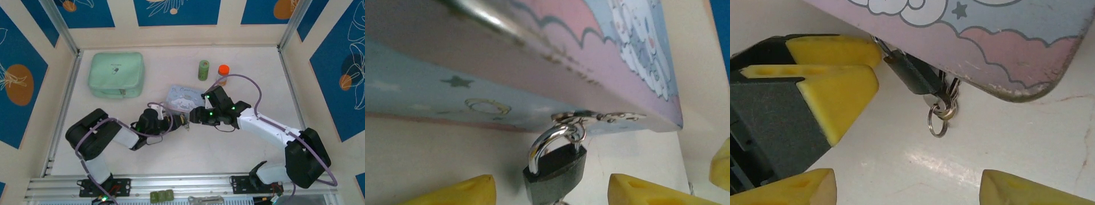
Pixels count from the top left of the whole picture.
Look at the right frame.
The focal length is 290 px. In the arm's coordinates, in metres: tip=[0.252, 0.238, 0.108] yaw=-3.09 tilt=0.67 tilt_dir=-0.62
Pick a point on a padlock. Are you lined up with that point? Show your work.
Padlock: at (909, 72)
Going straight down, the gripper lands at: (991, 126)
Error right in the image ≈ -0.038 m
Error up in the image ≈ 0.032 m
Image right, in the arm's axes = (cos(yaw), sin(yaw)) = (cos(-3.09), sin(-3.09)) = (-0.999, -0.052)
Image up, in the arm's axes = (-sin(yaw), cos(yaw)) = (0.052, -0.999)
Move = error right × image right + error up × image up = -0.038 × (-0.999, -0.052) + 0.032 × (0.052, -0.999) = (0.040, -0.030) m
Goal = tip + move = (0.252, 0.238) + (0.040, -0.030) = (0.292, 0.208) m
Length of the move = √(0.040² + (-0.030)²) = 0.050 m
Lined up (within 0.02 m)? 0.050 ≥ 0.02, so no
